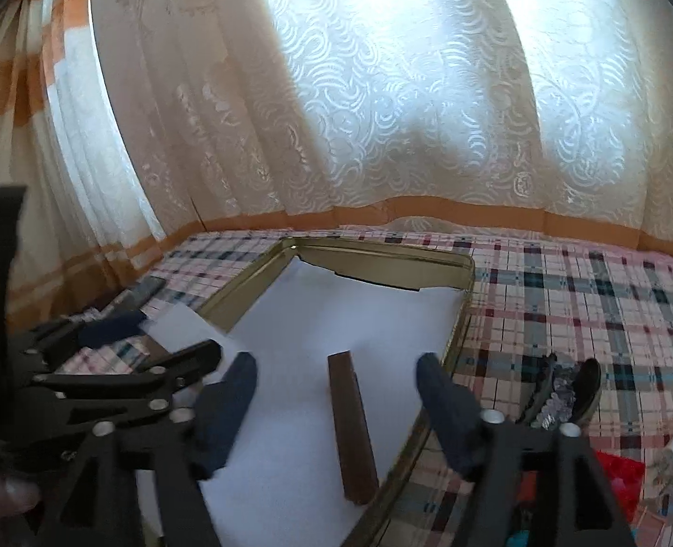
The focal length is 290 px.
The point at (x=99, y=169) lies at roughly 0.507 m from the camera.
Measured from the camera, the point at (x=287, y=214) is 0.442 m away.
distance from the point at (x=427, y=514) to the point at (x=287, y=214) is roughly 0.418 m
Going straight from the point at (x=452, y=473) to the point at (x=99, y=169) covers 0.844 m.
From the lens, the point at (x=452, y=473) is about 0.125 m away.
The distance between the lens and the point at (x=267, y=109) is 0.325 m.
